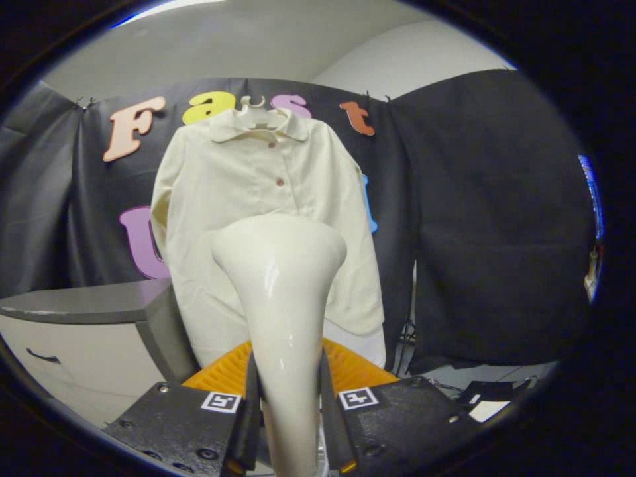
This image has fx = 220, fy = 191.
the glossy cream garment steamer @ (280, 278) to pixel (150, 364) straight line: 0.22 meters
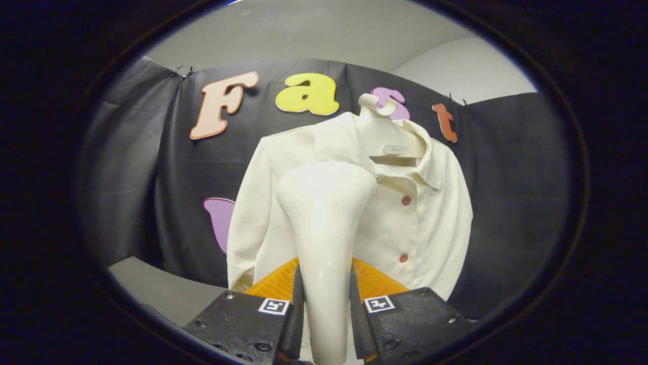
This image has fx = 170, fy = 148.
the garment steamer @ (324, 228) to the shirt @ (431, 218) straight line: 0.19 meters
